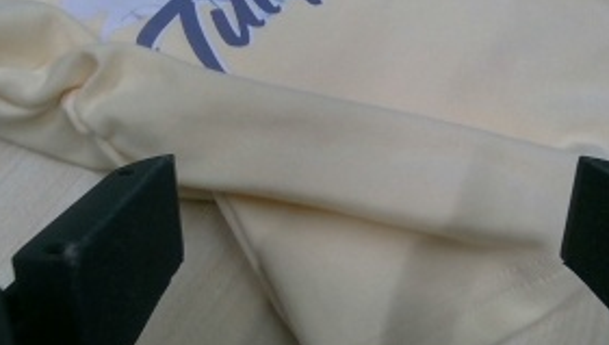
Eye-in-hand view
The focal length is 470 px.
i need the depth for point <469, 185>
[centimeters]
Approximately 14.8cm

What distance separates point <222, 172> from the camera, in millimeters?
Approximately 135mm

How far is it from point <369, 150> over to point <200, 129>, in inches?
Approximately 2.0in

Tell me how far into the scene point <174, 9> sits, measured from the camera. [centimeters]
Approximately 17.1cm

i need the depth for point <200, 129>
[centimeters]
Approximately 13.5cm

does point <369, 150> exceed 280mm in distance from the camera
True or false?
False

